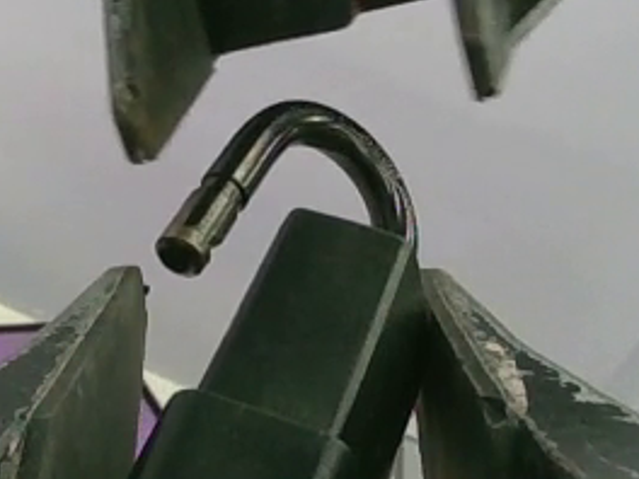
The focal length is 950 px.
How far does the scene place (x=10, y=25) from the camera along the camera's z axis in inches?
29.88

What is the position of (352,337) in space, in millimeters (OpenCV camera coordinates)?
(4, 11, 108)

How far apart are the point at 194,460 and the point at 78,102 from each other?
72.2 cm

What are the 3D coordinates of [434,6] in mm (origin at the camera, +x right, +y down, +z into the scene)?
(90, -183, 732)

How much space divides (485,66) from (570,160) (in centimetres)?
61.8

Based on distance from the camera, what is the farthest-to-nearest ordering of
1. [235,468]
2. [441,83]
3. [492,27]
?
[441,83] → [492,27] → [235,468]

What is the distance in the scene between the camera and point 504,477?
85 millimetres

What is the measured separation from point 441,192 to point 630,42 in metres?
0.19

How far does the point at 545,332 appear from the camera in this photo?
0.82 m

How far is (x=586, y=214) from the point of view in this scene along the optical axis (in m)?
0.78

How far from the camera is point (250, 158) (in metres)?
0.14

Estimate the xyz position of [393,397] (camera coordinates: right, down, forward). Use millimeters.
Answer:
(9, 18, 112)

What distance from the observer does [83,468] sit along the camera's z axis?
0.334 ft

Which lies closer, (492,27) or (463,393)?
(463,393)

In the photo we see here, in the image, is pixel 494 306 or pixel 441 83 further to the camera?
pixel 494 306

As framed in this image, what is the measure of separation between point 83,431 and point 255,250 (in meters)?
0.70

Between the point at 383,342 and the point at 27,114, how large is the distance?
28.76 inches

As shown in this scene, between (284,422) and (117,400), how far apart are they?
0.105 ft

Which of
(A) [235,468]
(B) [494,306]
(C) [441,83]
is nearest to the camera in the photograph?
(A) [235,468]

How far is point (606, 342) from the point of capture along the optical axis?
820mm

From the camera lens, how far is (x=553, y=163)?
769mm

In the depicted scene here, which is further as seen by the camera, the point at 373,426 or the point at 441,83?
the point at 441,83

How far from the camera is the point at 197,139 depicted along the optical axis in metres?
0.78
